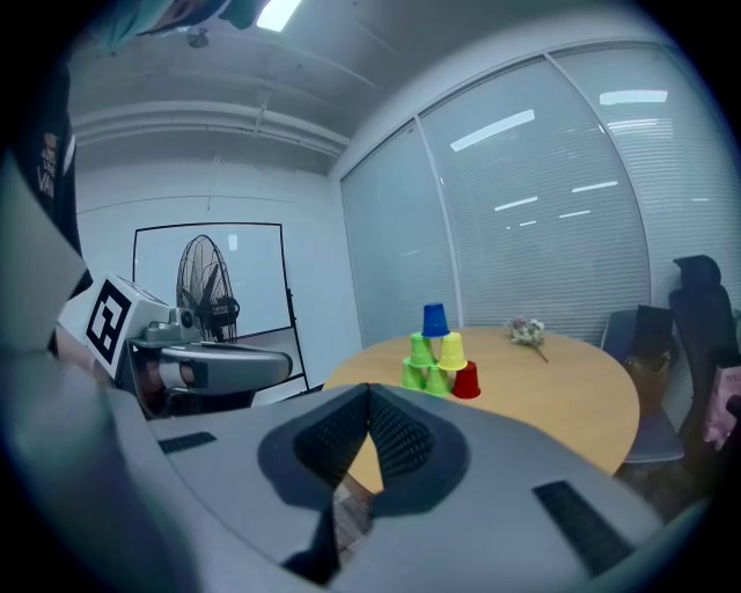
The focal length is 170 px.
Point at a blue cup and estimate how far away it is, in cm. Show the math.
Position in the image: (435, 326)
Edges: (435, 304), (435, 336)
Size in pixels = 336 - 304 = 32 px
Actual size ≈ 7.8 cm
Distance from the camera = focal length · actual size / size in pixels = 170 · 7.8 / 32 = 41.4 cm
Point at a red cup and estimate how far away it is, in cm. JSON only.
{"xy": [467, 378], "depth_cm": 36.1}
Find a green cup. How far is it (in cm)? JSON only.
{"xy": [420, 359], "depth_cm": 42.1}
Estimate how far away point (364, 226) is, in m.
1.64
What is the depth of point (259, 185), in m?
1.53
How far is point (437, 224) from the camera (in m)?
1.10
